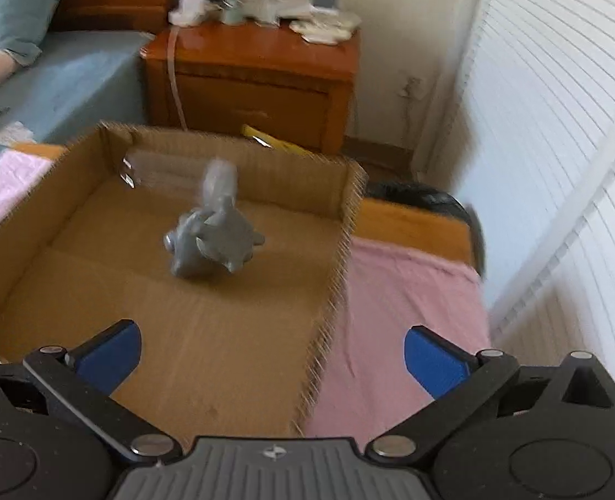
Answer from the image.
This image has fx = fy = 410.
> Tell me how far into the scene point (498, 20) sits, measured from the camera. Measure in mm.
Roughly 821 mm from the viewpoint.
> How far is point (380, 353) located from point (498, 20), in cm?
Around 92.6 cm, point to point.
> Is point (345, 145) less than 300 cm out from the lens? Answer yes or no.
yes
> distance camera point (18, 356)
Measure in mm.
About 237 mm.
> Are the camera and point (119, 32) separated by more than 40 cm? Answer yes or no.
yes
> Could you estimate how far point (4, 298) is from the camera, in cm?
The depth is 25.9 cm.
